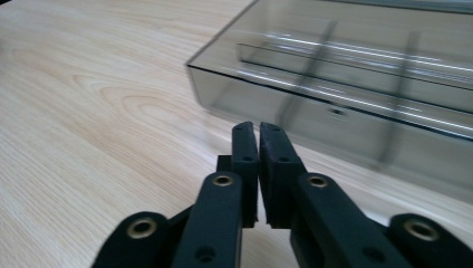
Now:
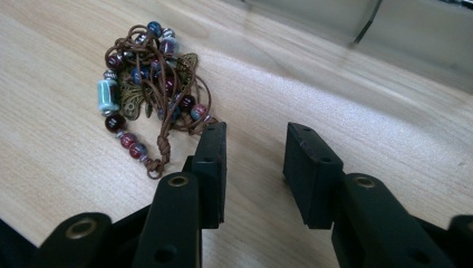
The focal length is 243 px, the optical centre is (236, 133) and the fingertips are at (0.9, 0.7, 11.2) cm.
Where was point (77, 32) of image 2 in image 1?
[135, 151]
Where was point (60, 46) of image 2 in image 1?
[118, 162]
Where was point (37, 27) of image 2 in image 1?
[102, 146]
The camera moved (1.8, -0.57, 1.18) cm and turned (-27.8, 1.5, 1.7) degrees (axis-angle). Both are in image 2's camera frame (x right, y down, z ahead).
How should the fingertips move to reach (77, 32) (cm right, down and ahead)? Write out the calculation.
In image 1: (135, 151)
Lens distortion: small
Corrected for the turn = (135, 151) rotated by (27.8, -1.5, -1.7) degrees = (117, 30)
Parallax in x = 117 - 77 = 40 px
Pixels from centre = 117 - 236 = -119 px
Depth = (focal length * move right - pixels from centre * move ahead) / parallax = (243 * 1.8 - (-119) * 1.18) / 40 = (437.4 - (-140.42)) / 40 = 577.82 / 40 = 14.4 cm
Right of the camera = (x - centre x) * depth / focal length = (77 - 236) * 14.4 / 243 = -9.4 cm
Down from the camera = (y - centre y) * depth / focal length = (32 - 133) * 14.4 / 243 = -6.0 cm
Offset = (right, down, depth) - fingertips = (-9.4, -6.0, 14.4) - (0.9, 0.7, 11.2) = (-10.3, -6.7, 3.2) cm
Between the fingers? no
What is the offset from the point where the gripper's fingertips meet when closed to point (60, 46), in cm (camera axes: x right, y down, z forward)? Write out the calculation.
In image 1: (118, 162)
Lens distortion: small
Corrected for the turn = (118, 162) rotated by (27.8, -1.5, -1.7) degrees = (102, 43)
Parallax in x = 102 - 60 = 42 px
Pixels from centre = 102 - 236 = -134 px
Depth = (focal length * move right - pixels from centre * move ahead) / parallax = (243 * 1.8 - (-134) * 1.18) / 42 = (437.4 - (-158.12)) / 42 = 595.52 / 42 = 14.2 cm
Right of the camera = (x - centre x) * depth / focal length = (60 - 236) * 14.2 / 243 = -10.3 cm
Down from the camera = (y - centre y) * depth / focal length = (46 - 133) * 14.2 / 243 = -5.1 cm
Offset = (right, down, depth) - fingertips = (-10.3, -5.1, 14.2) - (0.9, 0.7, 11.2) = (-11.2, -5.8, 3.0) cm
Between the fingers? no
